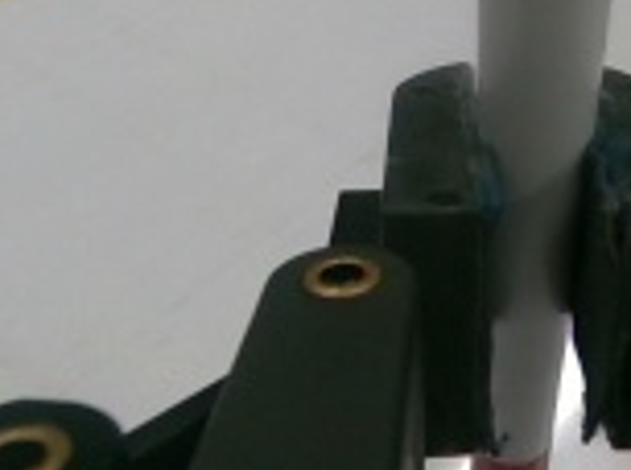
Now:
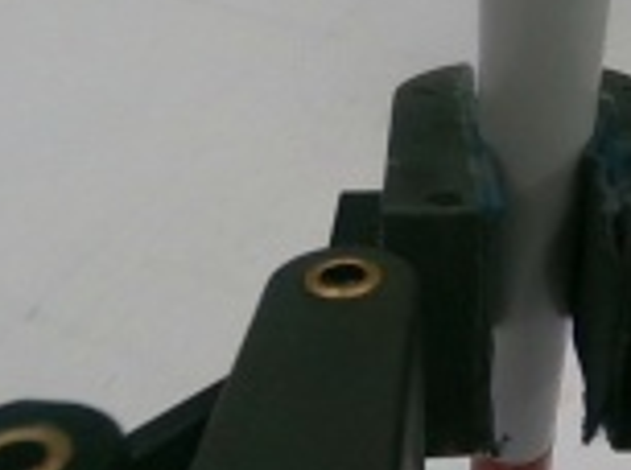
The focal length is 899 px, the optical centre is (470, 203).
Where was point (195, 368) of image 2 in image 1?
hidden
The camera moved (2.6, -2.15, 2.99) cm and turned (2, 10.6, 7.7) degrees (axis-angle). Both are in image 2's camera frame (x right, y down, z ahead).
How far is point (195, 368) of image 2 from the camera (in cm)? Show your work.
In image 1: hidden, so can't triangulate
Estimated depth ≈ 17.6 cm
